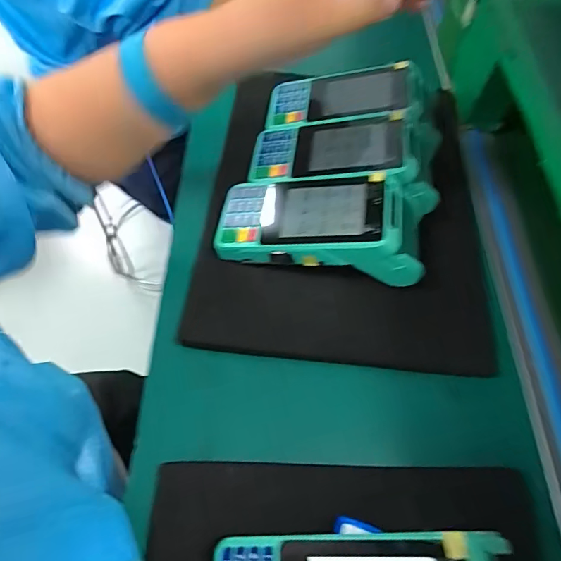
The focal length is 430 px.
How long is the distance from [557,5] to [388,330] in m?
0.363

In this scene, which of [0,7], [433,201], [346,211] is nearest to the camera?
[346,211]

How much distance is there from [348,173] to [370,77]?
0.132m

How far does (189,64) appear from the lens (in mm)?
278

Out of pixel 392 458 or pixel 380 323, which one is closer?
pixel 392 458

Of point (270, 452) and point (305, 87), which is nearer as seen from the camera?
point (270, 452)

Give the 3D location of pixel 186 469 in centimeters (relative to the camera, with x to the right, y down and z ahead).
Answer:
(-6.4, 12.9, 29.0)

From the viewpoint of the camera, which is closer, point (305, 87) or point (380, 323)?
point (380, 323)

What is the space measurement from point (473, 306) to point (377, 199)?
116mm

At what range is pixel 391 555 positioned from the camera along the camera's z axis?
0.229 m

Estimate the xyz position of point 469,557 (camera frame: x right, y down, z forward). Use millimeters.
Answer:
(96, 142, 218)

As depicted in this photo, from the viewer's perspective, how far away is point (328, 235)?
1.088 ft

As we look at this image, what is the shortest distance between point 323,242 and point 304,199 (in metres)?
0.052

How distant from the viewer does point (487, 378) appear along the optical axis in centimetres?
33.3

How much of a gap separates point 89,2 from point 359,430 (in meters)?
0.497

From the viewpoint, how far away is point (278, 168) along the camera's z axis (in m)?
0.393

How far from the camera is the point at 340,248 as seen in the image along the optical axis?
0.327 metres

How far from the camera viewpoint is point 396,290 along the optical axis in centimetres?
35.5

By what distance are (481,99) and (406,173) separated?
6.57 inches

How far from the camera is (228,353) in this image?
0.339 metres

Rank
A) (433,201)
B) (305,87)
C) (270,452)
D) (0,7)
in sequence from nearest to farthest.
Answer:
(270,452)
(433,201)
(305,87)
(0,7)

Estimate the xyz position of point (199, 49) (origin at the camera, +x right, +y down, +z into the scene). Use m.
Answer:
(-0.052, -0.146, 0.270)

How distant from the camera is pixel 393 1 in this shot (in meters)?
0.262
